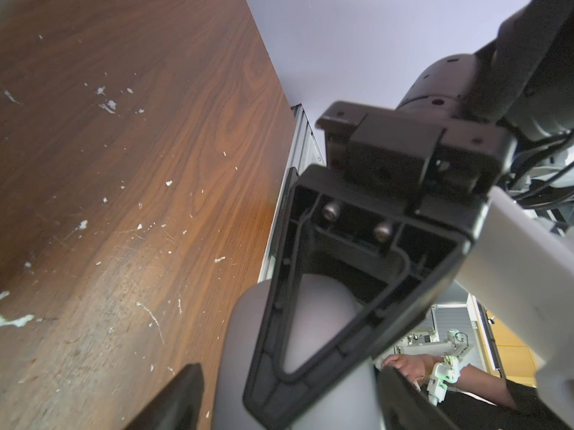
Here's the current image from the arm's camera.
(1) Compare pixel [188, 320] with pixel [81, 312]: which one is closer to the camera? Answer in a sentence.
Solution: The nearer to the camera, of pixel [188, 320] and pixel [81, 312], is pixel [81, 312].
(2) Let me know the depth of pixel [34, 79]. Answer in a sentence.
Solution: The depth of pixel [34, 79] is 16.7 cm.
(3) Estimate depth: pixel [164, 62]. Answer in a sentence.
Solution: Measured from the camera, pixel [164, 62] is 26.8 cm away.
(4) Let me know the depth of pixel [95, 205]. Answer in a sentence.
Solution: From the lens, pixel [95, 205] is about 17.6 cm away.
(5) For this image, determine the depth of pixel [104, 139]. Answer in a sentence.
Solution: From where the picture was taken, pixel [104, 139] is about 19.6 cm away.
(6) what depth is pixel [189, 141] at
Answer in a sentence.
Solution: In this image, the depth of pixel [189, 141] is roughly 27.4 cm.
